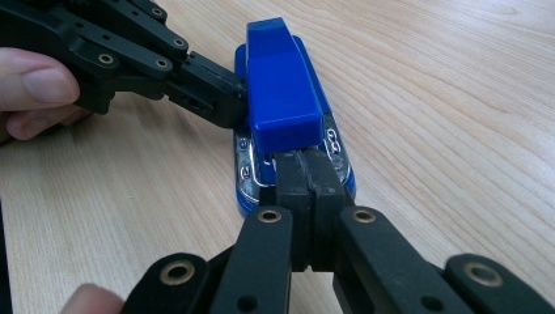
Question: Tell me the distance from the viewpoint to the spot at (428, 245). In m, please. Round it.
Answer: Depth: 0.12 m.

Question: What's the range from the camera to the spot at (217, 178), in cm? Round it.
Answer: It's 15 cm away.

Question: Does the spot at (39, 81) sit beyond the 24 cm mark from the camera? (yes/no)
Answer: no

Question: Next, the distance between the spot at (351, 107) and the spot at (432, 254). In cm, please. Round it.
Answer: It comes to 9 cm.

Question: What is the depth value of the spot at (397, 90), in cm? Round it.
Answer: The spot at (397, 90) sits about 18 cm away.

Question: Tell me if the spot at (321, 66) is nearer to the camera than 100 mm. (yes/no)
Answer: no

